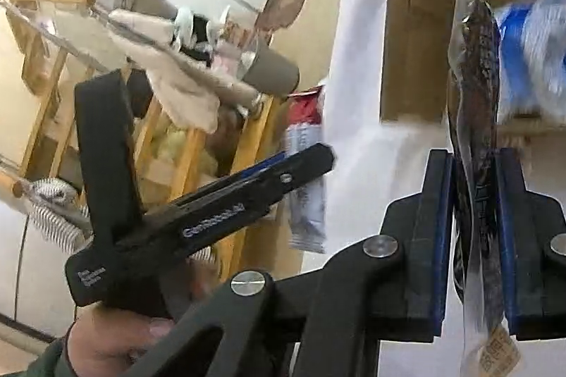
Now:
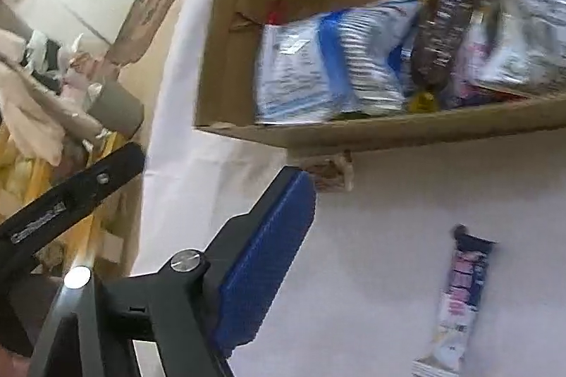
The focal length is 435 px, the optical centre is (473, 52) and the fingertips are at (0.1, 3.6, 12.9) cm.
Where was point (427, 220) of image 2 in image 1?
out of view
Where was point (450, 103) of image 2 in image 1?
out of view
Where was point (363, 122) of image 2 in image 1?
[544, 124]
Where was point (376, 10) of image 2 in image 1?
[550, 14]
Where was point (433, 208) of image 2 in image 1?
out of view
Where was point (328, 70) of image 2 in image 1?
[508, 71]
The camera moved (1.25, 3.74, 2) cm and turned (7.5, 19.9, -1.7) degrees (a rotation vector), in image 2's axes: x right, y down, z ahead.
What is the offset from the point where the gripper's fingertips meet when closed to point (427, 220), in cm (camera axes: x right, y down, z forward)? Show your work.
Same point in image 1: out of view, so can't triangulate
Depth by eye ~ 25.5 cm
Right of the camera ~ -2.8 cm
Down from the camera ~ 10.4 cm
From the fingertips = (right, down, depth) - fingertips = (-2.8, 10.4, 25.5) - (0.1, 3.6, 12.9) = (-2.9, 6.8, 12.6) cm
If I closed now, would that point be between the fingertips? no
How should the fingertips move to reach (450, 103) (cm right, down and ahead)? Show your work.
Same point in image 1: out of view, so can't triangulate
Depth by eye ~ 24.9 cm
Right of the camera = (x - centre x) * depth / focal length = (450 - 473) * 24.9 / 435 = -1.3 cm
Down from the camera = (y - centre y) * depth / focal length = (103 - 52) * 24.9 / 435 = 2.9 cm
From the fingertips = (right, down, depth) - fingertips = (-1.3, 2.9, 24.9) - (0.1, 3.6, 12.9) = (-1.4, -0.7, 12.0) cm
If I closed now, would that point be between the fingertips? no
